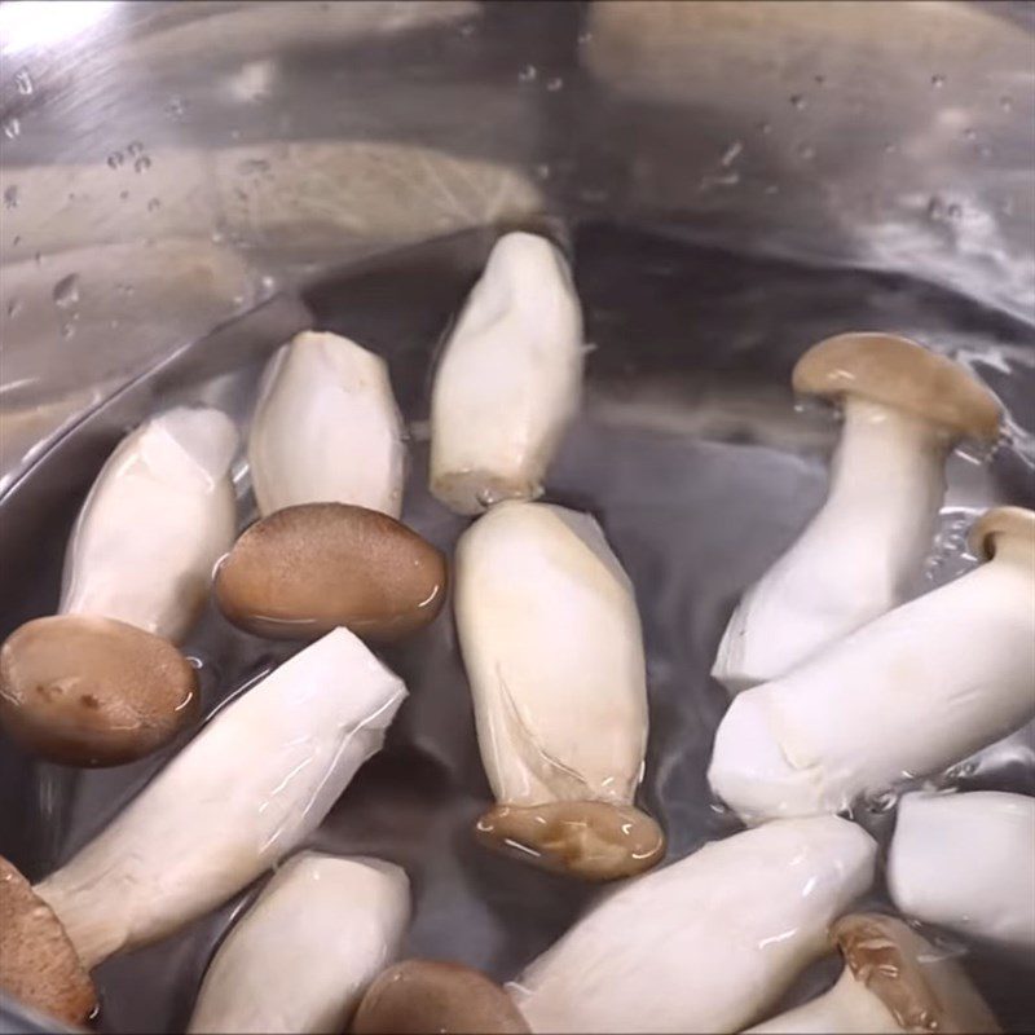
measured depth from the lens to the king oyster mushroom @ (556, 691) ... 49.3cm
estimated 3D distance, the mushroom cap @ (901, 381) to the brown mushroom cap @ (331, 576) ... 13.2cm
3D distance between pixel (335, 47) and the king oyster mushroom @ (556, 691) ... 20.4cm
